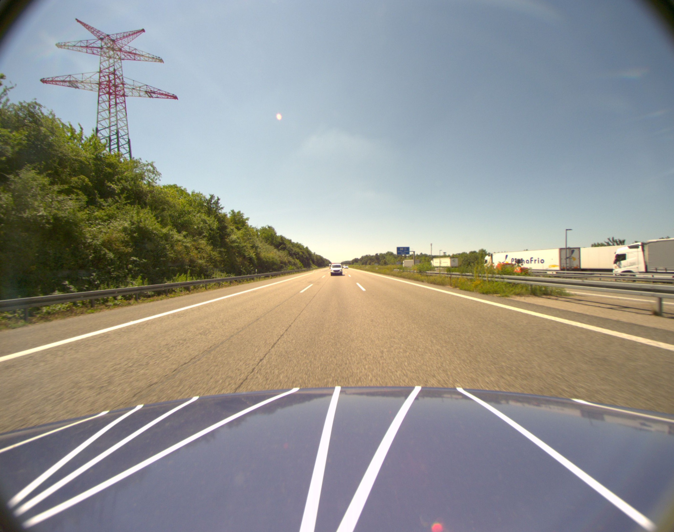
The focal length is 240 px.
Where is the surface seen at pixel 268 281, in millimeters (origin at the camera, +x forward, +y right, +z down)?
(25916, -7624, 1440)

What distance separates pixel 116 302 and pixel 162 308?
15.6ft

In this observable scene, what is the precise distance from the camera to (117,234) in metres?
13.8

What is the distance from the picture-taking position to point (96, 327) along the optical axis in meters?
7.03

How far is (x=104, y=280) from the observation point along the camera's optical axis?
12.3 metres

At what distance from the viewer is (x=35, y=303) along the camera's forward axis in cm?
742

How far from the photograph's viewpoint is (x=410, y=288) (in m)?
14.7

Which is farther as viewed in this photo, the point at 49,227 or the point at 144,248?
the point at 144,248

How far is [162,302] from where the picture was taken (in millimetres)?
12052

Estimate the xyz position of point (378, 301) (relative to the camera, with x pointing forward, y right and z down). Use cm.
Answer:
(1028, 177, 143)

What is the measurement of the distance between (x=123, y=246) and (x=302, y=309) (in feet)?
43.0

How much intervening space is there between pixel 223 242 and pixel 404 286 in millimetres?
23026

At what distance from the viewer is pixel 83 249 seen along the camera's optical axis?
12081mm

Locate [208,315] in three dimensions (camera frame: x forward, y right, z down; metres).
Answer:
(8.43, -4.63, 1.67)

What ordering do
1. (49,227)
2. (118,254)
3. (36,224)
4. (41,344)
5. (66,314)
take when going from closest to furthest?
(41,344) < (66,314) < (36,224) < (49,227) < (118,254)

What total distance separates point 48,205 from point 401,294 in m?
17.3

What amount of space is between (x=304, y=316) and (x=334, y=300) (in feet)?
10.4

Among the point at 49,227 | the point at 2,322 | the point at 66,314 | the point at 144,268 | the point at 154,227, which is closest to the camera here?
the point at 2,322

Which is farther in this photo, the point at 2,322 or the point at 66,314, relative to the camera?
the point at 66,314

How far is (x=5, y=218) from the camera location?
948 centimetres

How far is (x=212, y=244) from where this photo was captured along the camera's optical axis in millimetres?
26357

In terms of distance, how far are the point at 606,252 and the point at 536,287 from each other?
3425 centimetres

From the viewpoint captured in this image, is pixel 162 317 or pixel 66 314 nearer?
pixel 162 317
